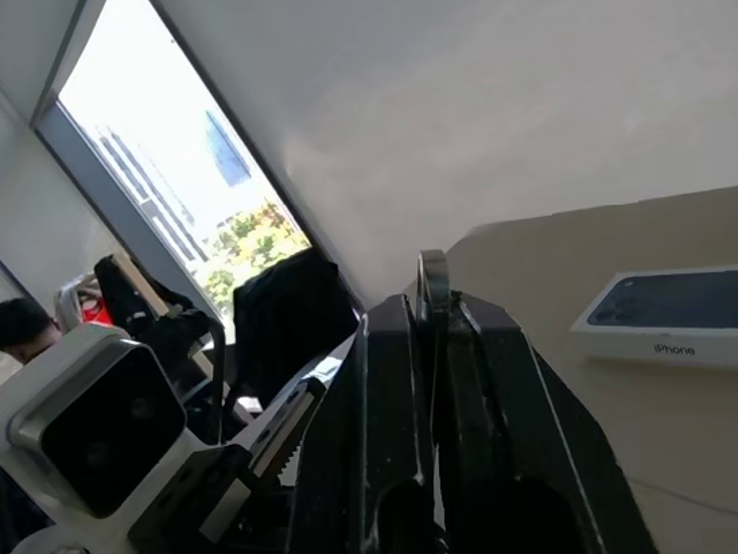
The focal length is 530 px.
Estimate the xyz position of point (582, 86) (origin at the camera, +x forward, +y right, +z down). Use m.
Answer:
(0.833, 0.335, -0.298)

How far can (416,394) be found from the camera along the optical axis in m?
0.066

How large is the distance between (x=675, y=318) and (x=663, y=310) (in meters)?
0.017

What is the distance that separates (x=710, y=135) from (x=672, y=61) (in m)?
0.115

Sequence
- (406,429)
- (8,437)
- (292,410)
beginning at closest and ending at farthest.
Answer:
1. (406,429)
2. (8,437)
3. (292,410)

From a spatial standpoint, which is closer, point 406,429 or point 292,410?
point 406,429

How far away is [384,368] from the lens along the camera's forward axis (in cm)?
7.0

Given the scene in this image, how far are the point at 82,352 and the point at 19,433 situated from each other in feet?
0.093

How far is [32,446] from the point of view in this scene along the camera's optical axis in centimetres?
15.6

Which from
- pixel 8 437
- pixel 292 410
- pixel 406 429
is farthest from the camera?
pixel 292 410

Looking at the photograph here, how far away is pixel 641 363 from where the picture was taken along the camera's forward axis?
426mm

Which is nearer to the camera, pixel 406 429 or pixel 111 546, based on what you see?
pixel 406 429

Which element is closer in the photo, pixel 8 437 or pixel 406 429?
pixel 406 429

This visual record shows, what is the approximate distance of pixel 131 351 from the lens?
0.177m

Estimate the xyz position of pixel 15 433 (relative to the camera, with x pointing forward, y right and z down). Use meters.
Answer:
(0.155, -0.101, 0.045)

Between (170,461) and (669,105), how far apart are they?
0.816 m

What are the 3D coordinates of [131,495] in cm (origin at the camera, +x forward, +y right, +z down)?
(17.8, -7.8, 7.2)

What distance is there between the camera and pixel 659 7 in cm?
70.0

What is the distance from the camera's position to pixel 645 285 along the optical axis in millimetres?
457

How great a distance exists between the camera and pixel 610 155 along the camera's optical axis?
859 mm

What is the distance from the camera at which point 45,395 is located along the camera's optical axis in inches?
6.31

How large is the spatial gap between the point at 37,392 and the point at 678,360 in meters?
0.399

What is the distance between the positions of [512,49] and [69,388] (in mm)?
884
